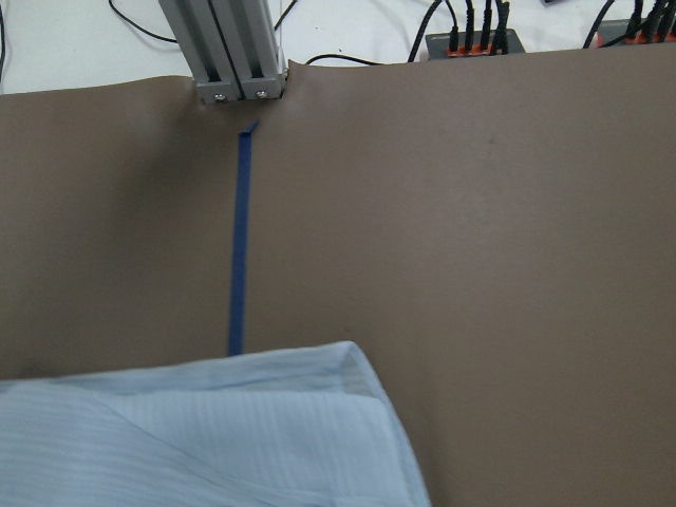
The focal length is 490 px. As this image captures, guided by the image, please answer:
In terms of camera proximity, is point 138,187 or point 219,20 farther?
point 138,187

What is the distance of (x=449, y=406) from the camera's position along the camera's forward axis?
11.72 inches

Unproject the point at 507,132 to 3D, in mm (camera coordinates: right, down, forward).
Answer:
(125, -89, 364)

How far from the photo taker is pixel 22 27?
0.577 metres

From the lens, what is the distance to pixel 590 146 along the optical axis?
1.169 ft

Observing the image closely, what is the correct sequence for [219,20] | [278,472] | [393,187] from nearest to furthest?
[278,472], [219,20], [393,187]

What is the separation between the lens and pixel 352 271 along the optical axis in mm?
332

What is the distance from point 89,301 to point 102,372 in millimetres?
51

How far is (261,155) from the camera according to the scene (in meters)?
0.369

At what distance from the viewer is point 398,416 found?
29.7cm

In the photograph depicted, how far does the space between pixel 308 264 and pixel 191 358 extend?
98 mm

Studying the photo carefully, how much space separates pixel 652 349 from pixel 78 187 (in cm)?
41.2

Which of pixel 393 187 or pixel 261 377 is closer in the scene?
pixel 261 377

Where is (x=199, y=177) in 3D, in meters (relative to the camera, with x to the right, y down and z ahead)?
(-0.105, -0.055, 0.366)

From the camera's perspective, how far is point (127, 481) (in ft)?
0.951

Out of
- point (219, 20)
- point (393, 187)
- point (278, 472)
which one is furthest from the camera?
point (393, 187)

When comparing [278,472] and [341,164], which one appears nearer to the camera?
[278,472]

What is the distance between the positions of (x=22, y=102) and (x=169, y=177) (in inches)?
6.04

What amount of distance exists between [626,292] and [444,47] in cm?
29.7

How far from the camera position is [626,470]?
0.917ft

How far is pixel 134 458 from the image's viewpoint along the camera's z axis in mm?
296

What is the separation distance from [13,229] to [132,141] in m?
0.108

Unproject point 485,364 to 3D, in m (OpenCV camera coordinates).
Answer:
(0.091, 0.071, 0.305)
